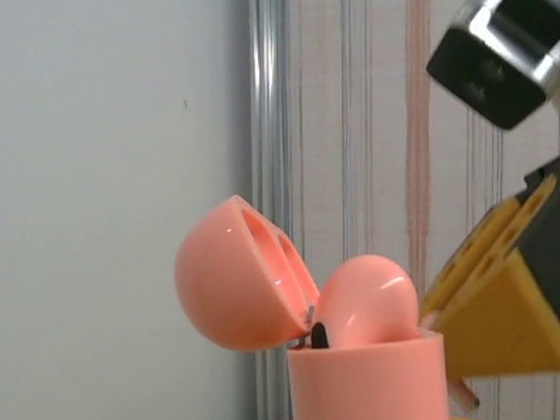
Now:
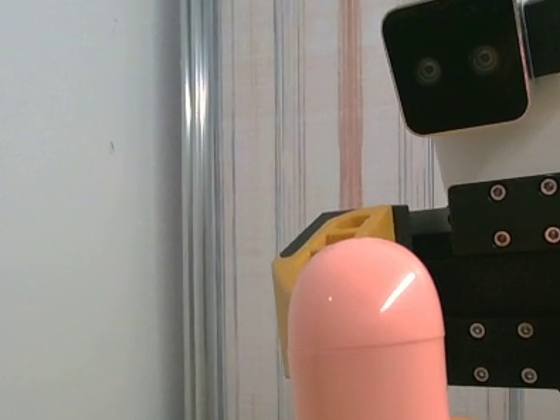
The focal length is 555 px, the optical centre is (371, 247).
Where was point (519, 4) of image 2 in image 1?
moved
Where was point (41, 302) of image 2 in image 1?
[123, 252]
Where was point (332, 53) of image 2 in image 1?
[399, 5]
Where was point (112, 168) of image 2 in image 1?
[185, 125]
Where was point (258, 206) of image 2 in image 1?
[325, 162]
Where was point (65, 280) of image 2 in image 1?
[144, 231]
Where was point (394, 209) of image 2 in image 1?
moved
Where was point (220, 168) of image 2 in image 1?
[288, 125]
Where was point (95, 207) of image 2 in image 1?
[170, 163]
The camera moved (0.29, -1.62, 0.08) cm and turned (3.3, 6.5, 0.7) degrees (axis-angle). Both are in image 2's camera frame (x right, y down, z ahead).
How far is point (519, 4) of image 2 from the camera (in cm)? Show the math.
Match in image 1: it moved, so can't triangulate
Depth by eye ≈ 15.8 cm
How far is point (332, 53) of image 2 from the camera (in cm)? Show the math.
Match in image 1: (399, 5)
Lens distortion: small
Corrected for the turn = (399, 5) rotated by (-3.3, -6.5, -0.7) degrees = (333, 42)
Disparity in y = 42 − 53 = -11 px
Pixels from centre = 42 − 247 = -205 px
Depth = (focal length × move down − pixels from centre × move ahead) ÷ disparity = (555 × (-1.62) − (-205) × 0.08) ÷ (-11) = (-899.1 − (-16.4)) ÷ (-11) = -882.7 ÷ (-11) = 80.2 cm
